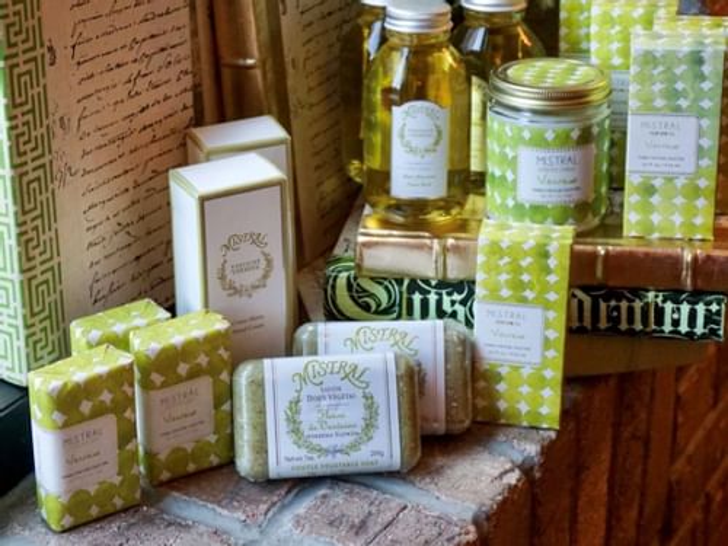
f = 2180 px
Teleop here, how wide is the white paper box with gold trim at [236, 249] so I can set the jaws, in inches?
2.8in.

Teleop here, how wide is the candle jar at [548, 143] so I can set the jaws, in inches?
2.9in.

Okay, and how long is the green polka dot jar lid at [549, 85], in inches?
2.8in.

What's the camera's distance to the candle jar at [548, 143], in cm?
130.8cm.

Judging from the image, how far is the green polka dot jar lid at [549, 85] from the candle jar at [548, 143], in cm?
3.6cm.

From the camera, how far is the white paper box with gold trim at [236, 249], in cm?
128.3cm.

